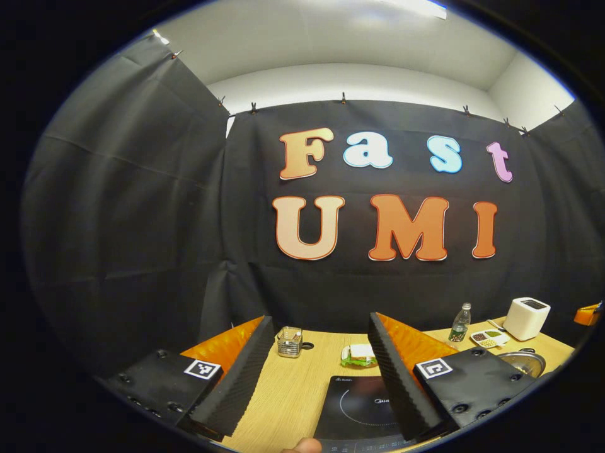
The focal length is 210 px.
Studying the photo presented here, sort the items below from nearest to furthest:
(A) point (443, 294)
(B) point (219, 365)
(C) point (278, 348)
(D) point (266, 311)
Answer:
1. (B) point (219, 365)
2. (C) point (278, 348)
3. (A) point (443, 294)
4. (D) point (266, 311)

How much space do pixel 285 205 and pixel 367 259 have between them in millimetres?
441

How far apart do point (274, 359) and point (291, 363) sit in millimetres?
60

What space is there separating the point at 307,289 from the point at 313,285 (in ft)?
0.123

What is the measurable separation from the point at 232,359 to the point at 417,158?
0.993m

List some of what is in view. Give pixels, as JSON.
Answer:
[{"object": "wooden table", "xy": [293, 390]}, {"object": "black induction cooktop", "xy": [357, 402]}, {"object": "steel pot", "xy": [521, 362]}]

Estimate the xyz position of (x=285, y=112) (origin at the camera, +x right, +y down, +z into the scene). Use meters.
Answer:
(-0.105, -0.718, 0.950)

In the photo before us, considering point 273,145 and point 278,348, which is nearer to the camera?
point 278,348

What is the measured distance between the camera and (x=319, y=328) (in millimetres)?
813

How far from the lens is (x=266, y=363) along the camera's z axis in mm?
490

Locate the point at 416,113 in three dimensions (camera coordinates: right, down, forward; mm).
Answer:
(605, -712, 804)

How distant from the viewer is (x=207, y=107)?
71.7 cm

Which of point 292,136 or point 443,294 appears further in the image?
point 292,136

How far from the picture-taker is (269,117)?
953mm

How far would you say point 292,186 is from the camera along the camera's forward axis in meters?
0.891

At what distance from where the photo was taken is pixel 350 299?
2.583ft

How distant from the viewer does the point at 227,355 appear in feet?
0.264

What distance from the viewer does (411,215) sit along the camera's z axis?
754 mm
